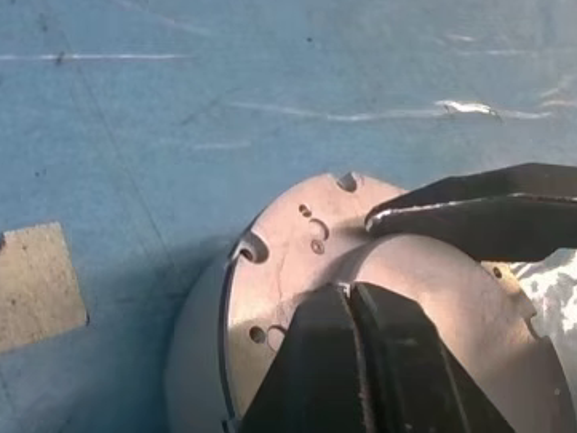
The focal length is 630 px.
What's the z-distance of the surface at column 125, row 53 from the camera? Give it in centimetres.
17.3 centimetres

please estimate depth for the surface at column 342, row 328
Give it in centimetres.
8.2 centimetres

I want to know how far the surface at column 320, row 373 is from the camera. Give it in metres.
0.072 metres

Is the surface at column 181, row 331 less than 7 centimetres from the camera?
no

